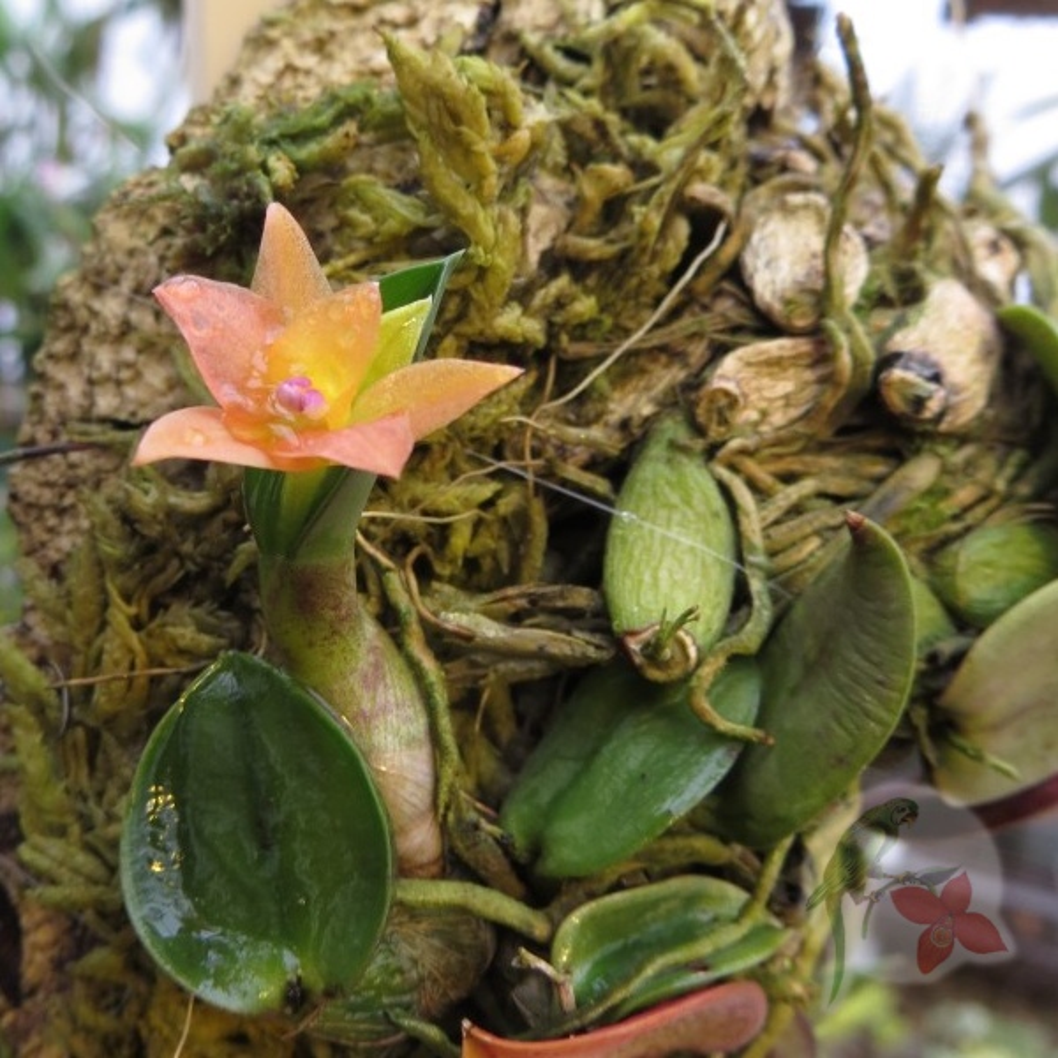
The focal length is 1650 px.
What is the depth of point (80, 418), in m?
0.145
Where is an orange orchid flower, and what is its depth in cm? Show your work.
Pixel: (305, 369)
Endpoints: (189, 348), (521, 372)
Size in pixels = √((521 - 189)² + (372 - 348)²) = 333 px
True size ≈ 2.1 cm
Distance = focal length × true size / size in pixels = 1650 × 2.1 / 333 = 10.4 cm
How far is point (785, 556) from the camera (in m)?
0.142
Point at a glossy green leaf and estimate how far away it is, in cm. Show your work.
Pixel: (256, 843)
Endpoints: (235, 656), (274, 1009)
Size in pixels = √((274 - 235)² + (1009 - 656)²) = 355 px
True size ≈ 2.5 cm
Distance = focal length × true size / size in pixels = 1650 × 2.5 / 355 = 11.6 cm
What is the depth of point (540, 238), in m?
0.145
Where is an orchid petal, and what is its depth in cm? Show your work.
Pixel: (432, 392)
Endpoints: (353, 409), (521, 372)
Size in pixels = √((521 - 353)² + (409 - 372)²) = 172 px
True size ≈ 1.1 cm
Distance = focal length × true size / size in pixels = 1650 × 1.1 / 172 = 10.6 cm
